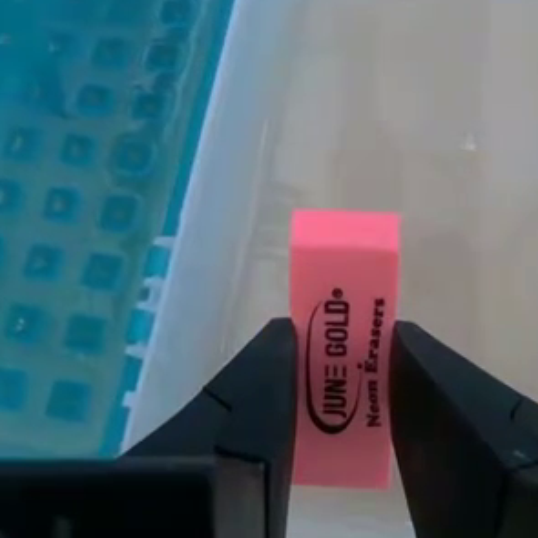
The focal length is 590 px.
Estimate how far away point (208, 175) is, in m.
0.17
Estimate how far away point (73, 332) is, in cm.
15.2
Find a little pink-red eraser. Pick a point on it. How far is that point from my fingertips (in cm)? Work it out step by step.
Where the fingertips would meet: pixel (347, 354), depth ≈ 11.0 cm
Little pink-red eraser: pixel (345, 349), depth ≈ 10.1 cm
Ahead = object depth - fingertip depth = 10.1 - 11.0 = -0.9 cm
Right of the fingertips ≈ -0.1 cm
Down from the fingertips ≈ -0.2 cm
Total distance = √(ahead² + right² + down²) = √((-0.9)² + (-0.1)² + (-0.2)²) = 0.9 cm
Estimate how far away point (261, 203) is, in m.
0.16
